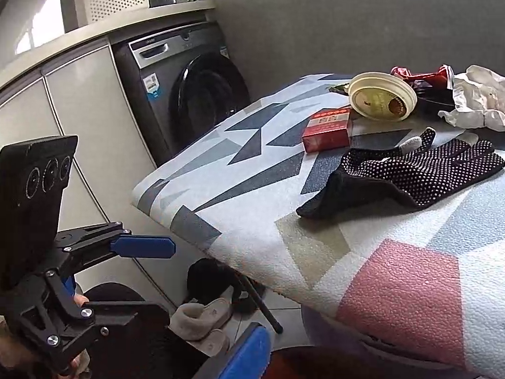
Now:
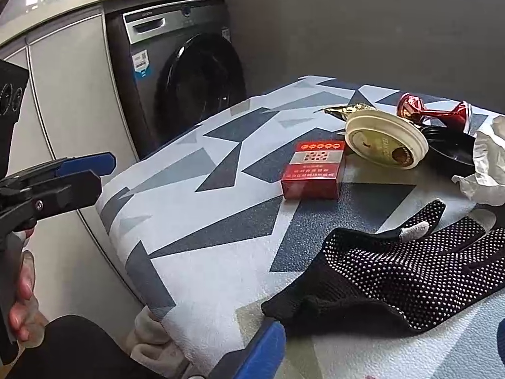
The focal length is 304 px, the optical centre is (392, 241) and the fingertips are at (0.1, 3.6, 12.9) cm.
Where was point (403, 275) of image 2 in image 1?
[405, 169]
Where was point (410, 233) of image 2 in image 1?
[407, 144]
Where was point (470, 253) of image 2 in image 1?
[458, 156]
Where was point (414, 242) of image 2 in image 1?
[413, 153]
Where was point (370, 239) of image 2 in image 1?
[376, 152]
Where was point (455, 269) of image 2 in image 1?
[447, 165]
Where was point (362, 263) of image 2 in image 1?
[371, 168]
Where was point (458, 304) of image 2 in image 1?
[453, 186]
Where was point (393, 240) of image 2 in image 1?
[395, 151]
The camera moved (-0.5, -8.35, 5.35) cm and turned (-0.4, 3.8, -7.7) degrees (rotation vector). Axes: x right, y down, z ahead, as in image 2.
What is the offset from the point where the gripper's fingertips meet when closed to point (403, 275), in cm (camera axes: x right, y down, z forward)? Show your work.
Same point in image 1: (405, 169)
Lens distortion: small
Corrected for the turn = (405, 169) rotated by (0.4, -3.8, 7.7) degrees = (395, 168)
Parallax in y = 168 - 275 = -107 px
Pixels from centre = 168 - 241 = -73 px
Depth = (focal length * move down - pixels from centre * move ahead) / parallax = (304 * (-8.35) - (-73) * 5.35) / (-107) = (-2538.4 - (-390.55)) / (-107) = -2147.85 / (-107) = 20.1 cm
Right of the camera = (x - centre x) * depth / focal length = (403 - 392) * 20.1 / 304 = 0.7 cm
Down from the camera = (y - centre y) * depth / focal length = (275 - 241) * 20.1 / 304 = 2.2 cm
Offset = (right, down, depth) - fingertips = (0.7, 2.2, 20.1) - (0.1, 3.6, 12.9) = (0.6, -1.4, 7.2) cm
Would the fingertips close on that exact spot? no
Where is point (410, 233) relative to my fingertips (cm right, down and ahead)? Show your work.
Same point in image 1: (407, 144)
Lens distortion: small
Corrected for the turn = (407, 144) rotated by (0.4, -3.8, 7.7) degrees = (400, 143)
Parallax in y = 143 - 233 = -90 px
Pixels from centre = 143 - 241 = -98 px
Depth = (focal length * move down - pixels from centre * move ahead) / parallax = (304 * (-8.35) - (-98) * 5.35) / (-90) = (-2538.4 - (-524.3)) / (-90) = -2014.1 / (-90) = 22.4 cm
Right of the camera = (x - centre x) * depth / focal length = (410 - 392) * 22.4 / 304 = 1.3 cm
Down from the camera = (y - centre y) * depth / focal length = (233 - 241) * 22.4 / 304 = -0.6 cm
Offset = (right, down, depth) - fingertips = (1.3, -0.6, 22.4) - (0.1, 3.6, 12.9) = (1.2, -4.2, 9.5) cm
Would the fingertips close on that exact spot? no
